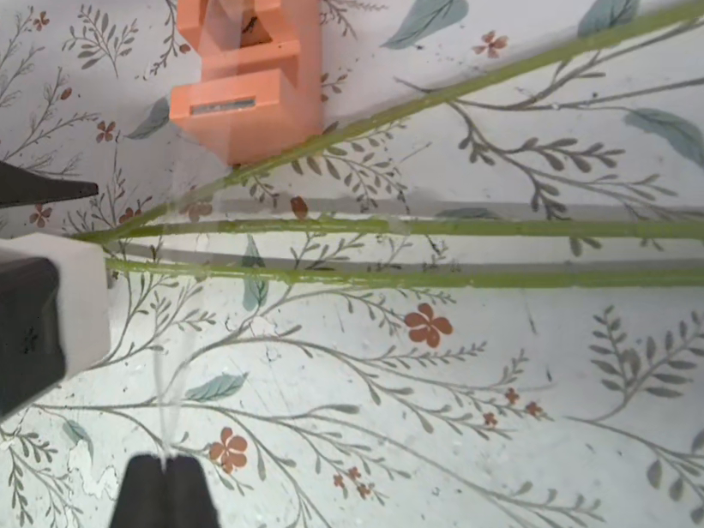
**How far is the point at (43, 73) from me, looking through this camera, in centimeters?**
29.0 cm

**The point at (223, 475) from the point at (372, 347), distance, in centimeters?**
7.6 cm

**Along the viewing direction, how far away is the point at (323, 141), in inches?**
9.7 in

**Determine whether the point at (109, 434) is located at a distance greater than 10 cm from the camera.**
yes

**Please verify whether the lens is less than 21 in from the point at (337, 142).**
yes

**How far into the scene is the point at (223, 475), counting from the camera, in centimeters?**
23.9 cm

